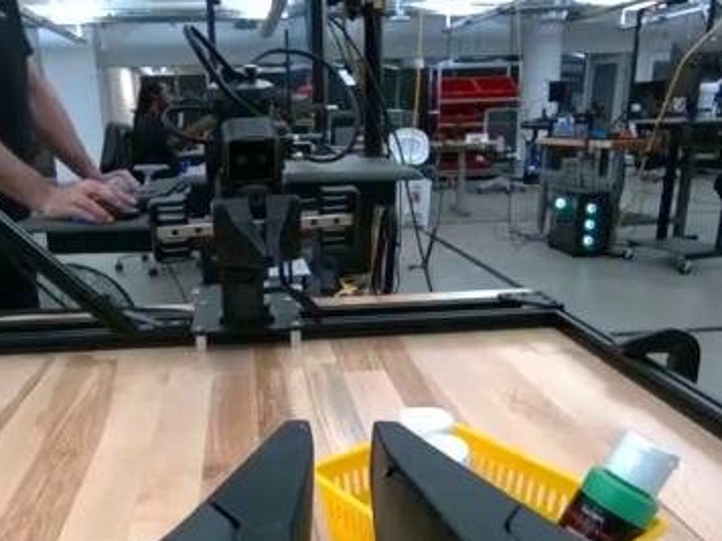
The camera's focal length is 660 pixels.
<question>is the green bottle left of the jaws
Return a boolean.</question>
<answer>false</answer>
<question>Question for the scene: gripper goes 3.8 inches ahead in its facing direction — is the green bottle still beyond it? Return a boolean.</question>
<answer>true</answer>
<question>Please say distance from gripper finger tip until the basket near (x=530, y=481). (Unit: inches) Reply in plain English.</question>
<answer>approx 12.0 inches</answer>
